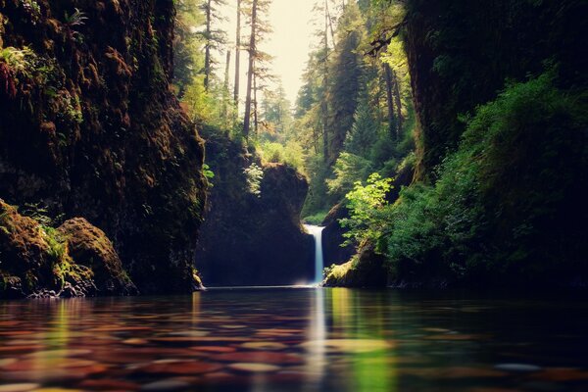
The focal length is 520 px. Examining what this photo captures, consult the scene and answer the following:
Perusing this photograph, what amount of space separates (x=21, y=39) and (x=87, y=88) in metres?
2.37

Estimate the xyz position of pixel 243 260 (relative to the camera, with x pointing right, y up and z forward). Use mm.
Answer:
(-3805, -4840, 39562)

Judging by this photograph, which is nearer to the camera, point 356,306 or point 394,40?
point 356,306

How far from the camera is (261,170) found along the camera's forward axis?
3762cm

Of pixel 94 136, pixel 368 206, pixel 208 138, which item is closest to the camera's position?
pixel 94 136

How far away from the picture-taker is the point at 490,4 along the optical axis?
1884 cm

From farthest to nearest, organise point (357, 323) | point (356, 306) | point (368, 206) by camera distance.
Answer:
point (368, 206) > point (356, 306) > point (357, 323)

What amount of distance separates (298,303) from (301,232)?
31207mm

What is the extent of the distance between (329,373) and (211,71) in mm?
41514

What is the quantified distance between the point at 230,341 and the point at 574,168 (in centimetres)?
1071

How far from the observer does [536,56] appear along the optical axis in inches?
659

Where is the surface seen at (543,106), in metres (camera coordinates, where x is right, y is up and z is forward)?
(5.99, 2.15, 12.61)

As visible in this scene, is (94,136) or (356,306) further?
(94,136)

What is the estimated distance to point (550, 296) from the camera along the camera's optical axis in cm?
872

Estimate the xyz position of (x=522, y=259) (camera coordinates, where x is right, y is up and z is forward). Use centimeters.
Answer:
(528, -146, 1210)

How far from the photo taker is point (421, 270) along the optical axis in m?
16.8

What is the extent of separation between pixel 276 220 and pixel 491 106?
24614 mm

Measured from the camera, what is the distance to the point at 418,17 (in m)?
22.4

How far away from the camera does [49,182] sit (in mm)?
12391

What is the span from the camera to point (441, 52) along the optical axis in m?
21.2

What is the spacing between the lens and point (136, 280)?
15.2 m

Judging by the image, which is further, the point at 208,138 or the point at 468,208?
the point at 208,138

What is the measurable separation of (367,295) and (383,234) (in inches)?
313
